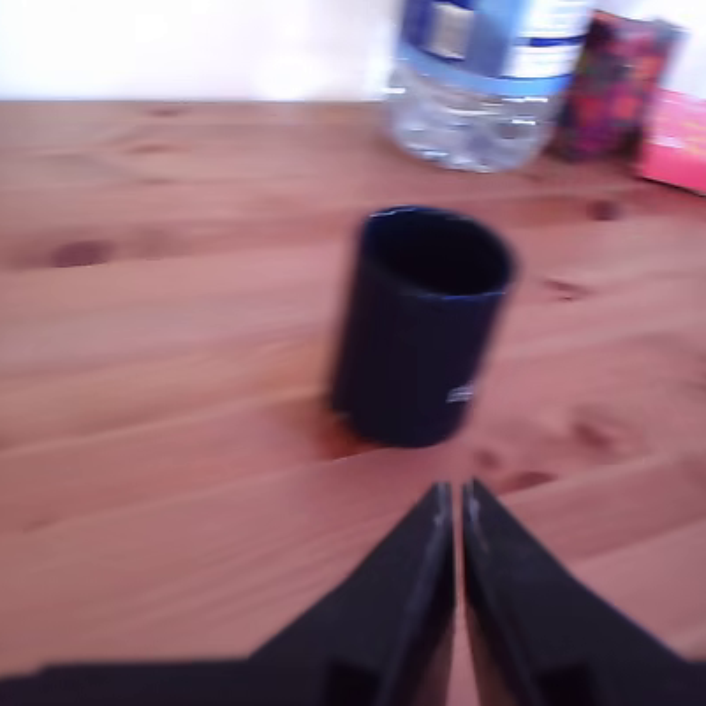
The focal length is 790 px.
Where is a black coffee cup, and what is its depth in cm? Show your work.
Position in the image: (435, 272)
Endpoints: (401, 445), (445, 210)
Span in pixels = √((445 − 401)² + (445 − 210)²) = 239 px
Actual span ≈ 12.4 cm
Distance = focal length × actual span / span in pixels = 790 × 12.4 / 239 = 41.0 cm
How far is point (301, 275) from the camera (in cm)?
50.7
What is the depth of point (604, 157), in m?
0.757
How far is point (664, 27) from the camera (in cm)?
69.0
